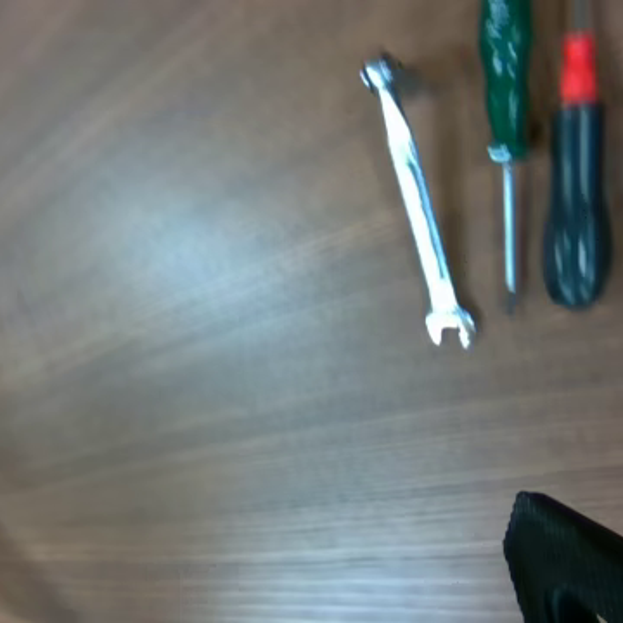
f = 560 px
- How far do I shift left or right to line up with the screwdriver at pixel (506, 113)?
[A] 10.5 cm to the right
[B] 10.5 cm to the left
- [A]
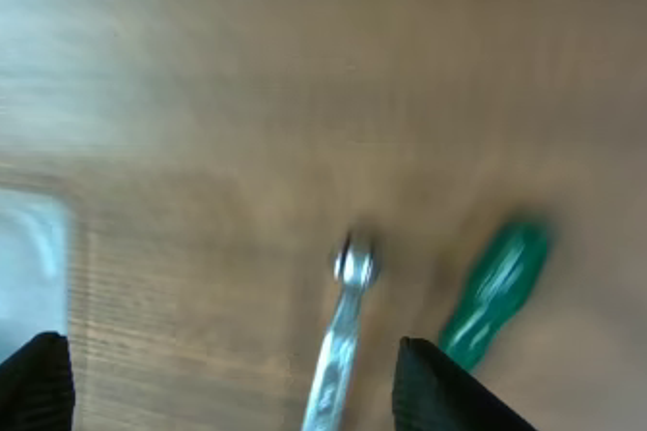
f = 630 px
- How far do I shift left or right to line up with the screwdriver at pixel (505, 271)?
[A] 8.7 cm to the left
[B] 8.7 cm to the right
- [B]
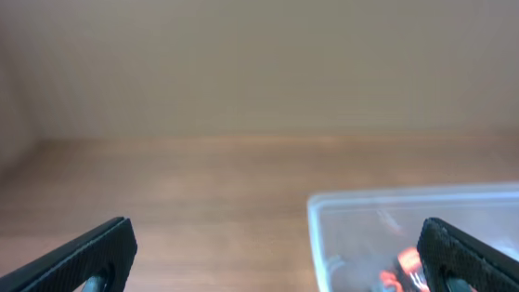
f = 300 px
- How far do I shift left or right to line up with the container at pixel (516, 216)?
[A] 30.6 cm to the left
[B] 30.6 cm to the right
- [B]
